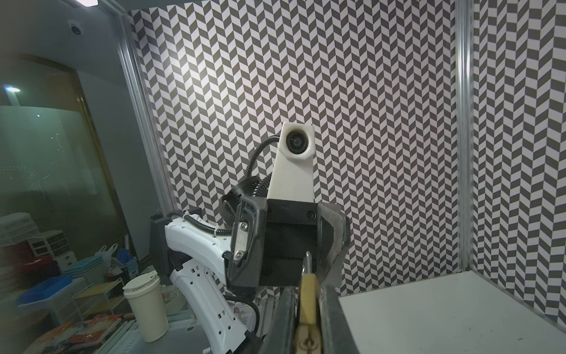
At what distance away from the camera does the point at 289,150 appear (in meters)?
0.193

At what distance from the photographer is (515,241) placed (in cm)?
57.8

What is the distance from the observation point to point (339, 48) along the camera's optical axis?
613 millimetres

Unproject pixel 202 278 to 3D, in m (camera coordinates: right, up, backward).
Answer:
(-0.212, -0.176, -0.405)

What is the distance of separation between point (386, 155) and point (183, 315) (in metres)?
0.914

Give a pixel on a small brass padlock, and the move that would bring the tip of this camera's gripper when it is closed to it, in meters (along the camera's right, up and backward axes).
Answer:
(307, 300), offset (0.002, 0.006, 0.011)

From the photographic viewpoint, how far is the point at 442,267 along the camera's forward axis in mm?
778

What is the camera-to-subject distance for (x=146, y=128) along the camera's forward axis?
60.3 centimetres

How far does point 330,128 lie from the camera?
658mm

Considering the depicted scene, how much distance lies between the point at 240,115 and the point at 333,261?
612mm

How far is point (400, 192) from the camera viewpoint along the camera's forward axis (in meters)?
0.717

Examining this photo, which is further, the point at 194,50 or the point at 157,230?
the point at 194,50

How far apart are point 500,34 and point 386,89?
293mm

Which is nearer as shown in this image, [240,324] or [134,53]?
[240,324]

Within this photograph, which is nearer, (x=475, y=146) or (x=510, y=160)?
(x=510, y=160)

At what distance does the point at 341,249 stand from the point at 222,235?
0.268m

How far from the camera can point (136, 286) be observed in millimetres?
606

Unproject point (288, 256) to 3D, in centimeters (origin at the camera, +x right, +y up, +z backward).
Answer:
(-1.4, -5.5, -16.9)
